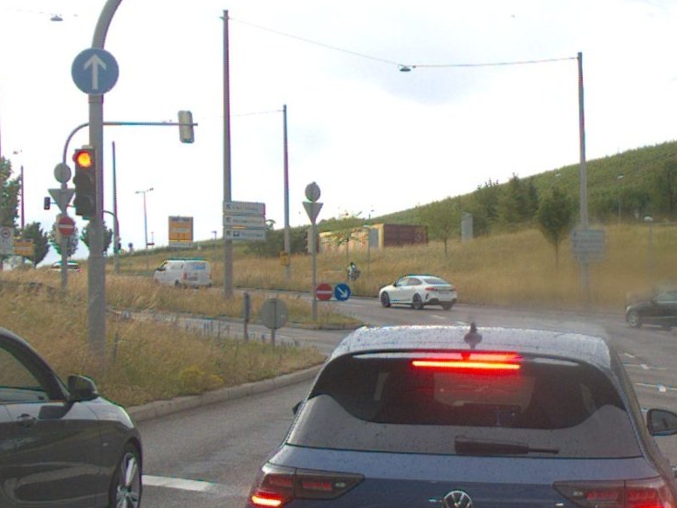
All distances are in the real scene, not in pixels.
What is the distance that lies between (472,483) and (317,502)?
0.56m

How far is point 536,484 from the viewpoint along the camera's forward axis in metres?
4.76

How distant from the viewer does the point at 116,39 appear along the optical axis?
1851 centimetres

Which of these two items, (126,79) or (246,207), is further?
(246,207)

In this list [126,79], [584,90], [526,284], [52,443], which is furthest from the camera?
[526,284]

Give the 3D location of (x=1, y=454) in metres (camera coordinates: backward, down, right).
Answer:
(-7.08, 0.94, -1.64)

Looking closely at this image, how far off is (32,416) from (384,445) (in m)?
3.29

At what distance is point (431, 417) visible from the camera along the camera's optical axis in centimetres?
491

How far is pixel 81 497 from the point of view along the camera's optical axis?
8.39m

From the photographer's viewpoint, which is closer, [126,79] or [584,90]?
[126,79]

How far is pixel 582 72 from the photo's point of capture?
67745mm

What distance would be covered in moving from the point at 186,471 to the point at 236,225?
46665 mm

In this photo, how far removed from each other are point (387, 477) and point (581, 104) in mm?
64234

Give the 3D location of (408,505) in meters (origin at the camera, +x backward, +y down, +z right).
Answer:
(-4.83, 0.82, 0.24)

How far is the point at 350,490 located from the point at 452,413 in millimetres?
442

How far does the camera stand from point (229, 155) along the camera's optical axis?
59.4 metres

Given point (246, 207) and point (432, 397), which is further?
point (246, 207)

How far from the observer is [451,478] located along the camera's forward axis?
4.87 m

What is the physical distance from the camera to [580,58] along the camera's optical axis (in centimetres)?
6773

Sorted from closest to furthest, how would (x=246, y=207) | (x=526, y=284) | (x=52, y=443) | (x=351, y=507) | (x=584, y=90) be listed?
(x=351, y=507) → (x=52, y=443) → (x=246, y=207) → (x=584, y=90) → (x=526, y=284)

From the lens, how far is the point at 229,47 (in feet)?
196

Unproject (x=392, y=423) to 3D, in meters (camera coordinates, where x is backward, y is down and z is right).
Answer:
(-4.98, 0.57, 0.19)

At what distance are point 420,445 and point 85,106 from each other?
14.3m
